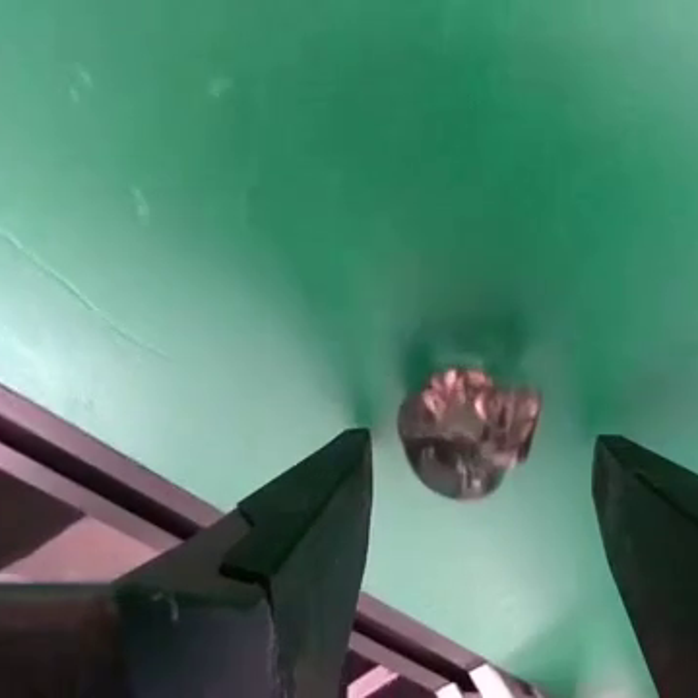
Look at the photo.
Compute the distance between the fingertips and the small orange-brown round trinket at pixel (468, 431). Use m. 0.010 metres
